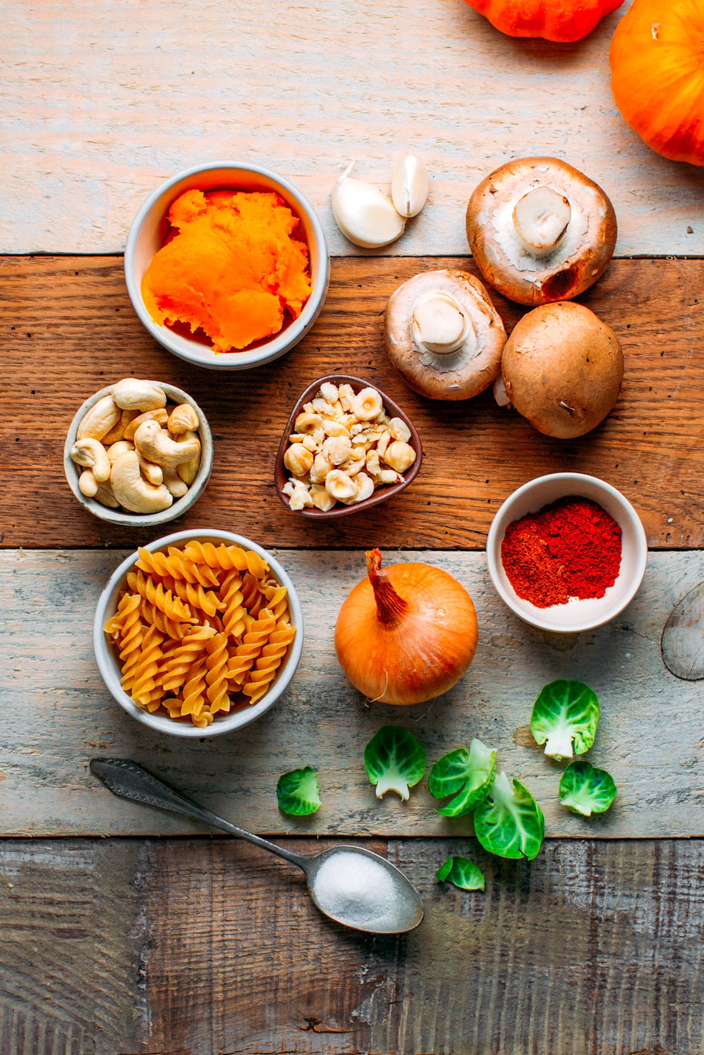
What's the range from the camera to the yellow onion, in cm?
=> Around 38.7 centimetres.
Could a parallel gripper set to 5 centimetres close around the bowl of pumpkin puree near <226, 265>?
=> No.
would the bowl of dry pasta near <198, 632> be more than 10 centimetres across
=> No.
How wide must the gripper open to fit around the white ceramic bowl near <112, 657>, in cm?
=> Around 8.0 centimetres.
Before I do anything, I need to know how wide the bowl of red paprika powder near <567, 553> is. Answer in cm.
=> Around 6.5 centimetres.
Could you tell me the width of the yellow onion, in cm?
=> Around 5.6 centimetres.
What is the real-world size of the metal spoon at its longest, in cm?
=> Around 15.1 centimetres.
